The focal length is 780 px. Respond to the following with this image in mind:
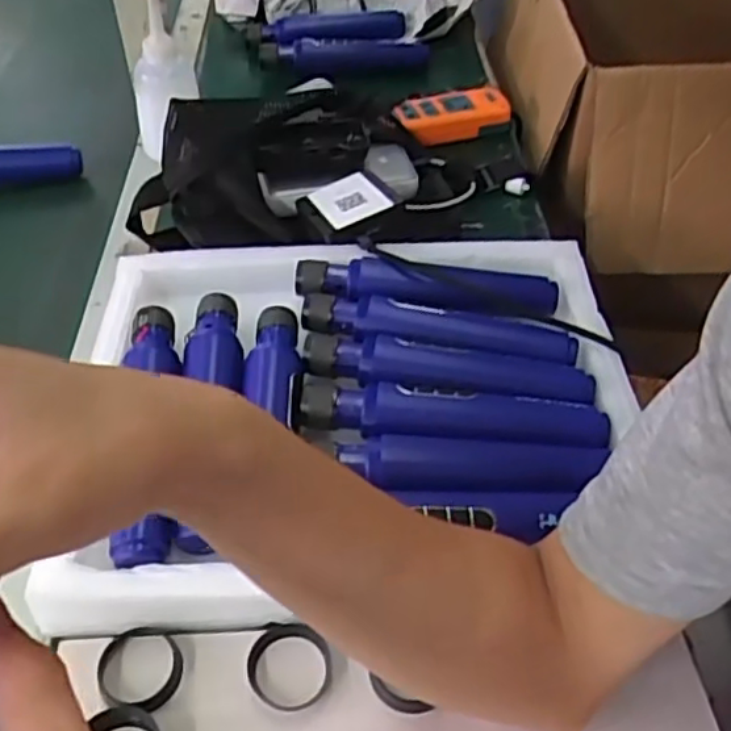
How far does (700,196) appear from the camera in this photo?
0.74 m

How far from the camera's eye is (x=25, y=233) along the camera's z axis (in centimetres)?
75.4

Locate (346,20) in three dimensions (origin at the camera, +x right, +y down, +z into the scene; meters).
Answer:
(-0.023, -0.409, 0.921)

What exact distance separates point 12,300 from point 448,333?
47.3cm

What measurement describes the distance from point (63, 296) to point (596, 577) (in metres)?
0.61

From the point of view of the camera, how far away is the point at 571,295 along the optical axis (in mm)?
575

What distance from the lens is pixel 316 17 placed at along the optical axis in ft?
3.04

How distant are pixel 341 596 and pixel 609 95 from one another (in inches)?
22.96

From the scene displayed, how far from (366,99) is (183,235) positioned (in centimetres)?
25.1

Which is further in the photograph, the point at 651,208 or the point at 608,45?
the point at 608,45

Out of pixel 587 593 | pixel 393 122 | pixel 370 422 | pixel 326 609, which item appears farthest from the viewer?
pixel 393 122

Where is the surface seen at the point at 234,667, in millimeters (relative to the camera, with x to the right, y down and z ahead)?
(-70, 162, 416)

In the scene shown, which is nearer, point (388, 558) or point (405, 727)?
point (388, 558)

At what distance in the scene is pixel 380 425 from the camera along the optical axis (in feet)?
1.56

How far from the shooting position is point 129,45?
78.6 cm

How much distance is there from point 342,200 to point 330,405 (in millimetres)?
215

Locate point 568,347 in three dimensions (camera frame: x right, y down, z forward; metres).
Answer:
(0.139, -0.012, 0.530)

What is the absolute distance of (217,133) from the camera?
2.172 ft

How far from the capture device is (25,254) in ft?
2.48

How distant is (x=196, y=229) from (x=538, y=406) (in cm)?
32.7

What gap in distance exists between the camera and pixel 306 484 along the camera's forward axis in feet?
0.88

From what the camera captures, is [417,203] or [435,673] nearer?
[435,673]

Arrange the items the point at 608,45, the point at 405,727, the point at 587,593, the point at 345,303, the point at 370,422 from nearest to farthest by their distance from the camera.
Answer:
the point at 587,593
the point at 405,727
the point at 370,422
the point at 345,303
the point at 608,45
